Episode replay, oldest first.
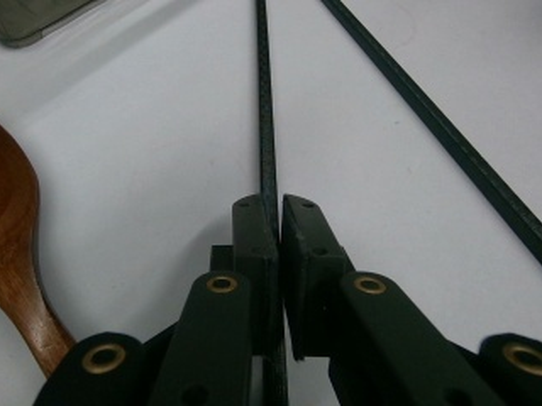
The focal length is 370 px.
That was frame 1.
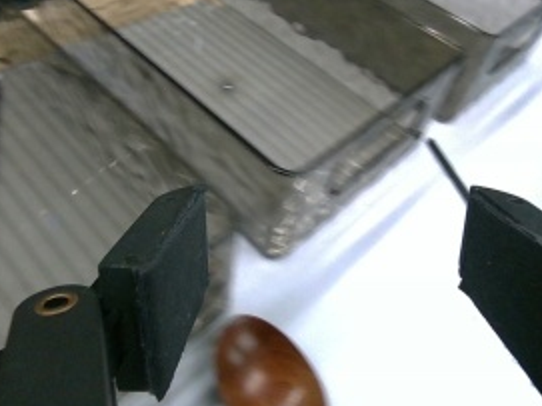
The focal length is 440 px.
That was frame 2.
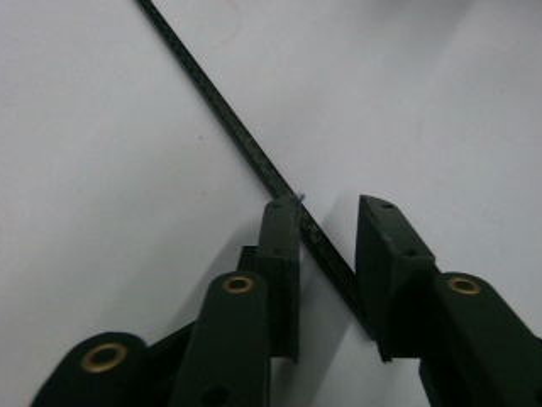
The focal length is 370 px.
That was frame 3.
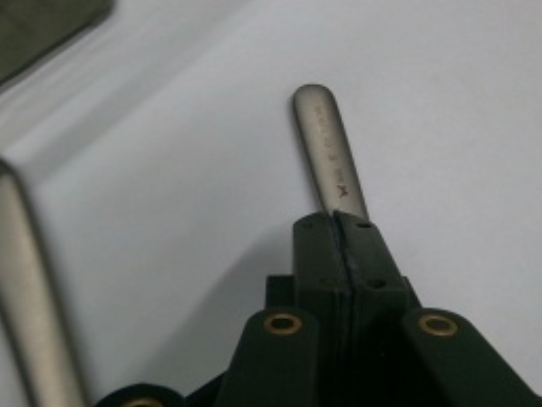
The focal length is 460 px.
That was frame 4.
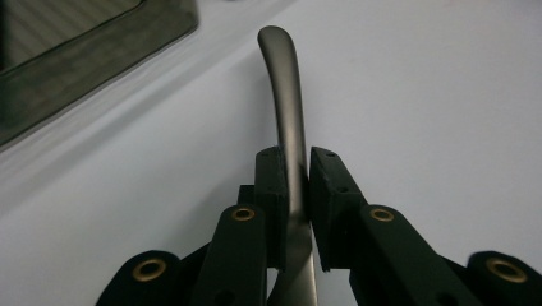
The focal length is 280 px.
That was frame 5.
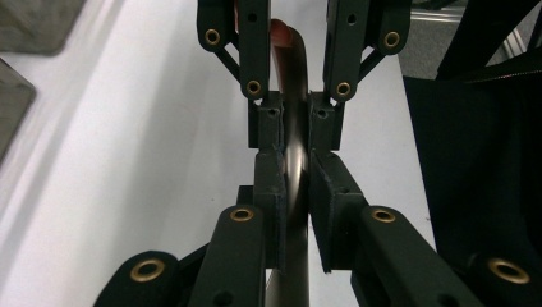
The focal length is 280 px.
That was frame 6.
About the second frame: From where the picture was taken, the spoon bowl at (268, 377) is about 0.193 metres away.
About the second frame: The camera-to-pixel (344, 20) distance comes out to 0.303 metres.
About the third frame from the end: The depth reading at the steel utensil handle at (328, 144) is 0.131 metres.
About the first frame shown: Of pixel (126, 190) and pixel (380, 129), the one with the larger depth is pixel (380, 129).
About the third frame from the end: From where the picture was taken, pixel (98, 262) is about 0.117 metres away.
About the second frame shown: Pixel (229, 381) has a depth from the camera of 0.193 metres.
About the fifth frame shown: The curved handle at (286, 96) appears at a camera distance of 0.109 metres.
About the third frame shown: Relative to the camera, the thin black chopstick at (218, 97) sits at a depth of 0.138 metres.
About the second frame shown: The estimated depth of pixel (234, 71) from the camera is 0.337 metres.
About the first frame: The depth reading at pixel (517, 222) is 0.130 metres.
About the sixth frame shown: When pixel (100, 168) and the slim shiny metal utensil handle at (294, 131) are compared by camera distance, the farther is pixel (100, 168).
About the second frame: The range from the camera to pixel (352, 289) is 0.239 metres.
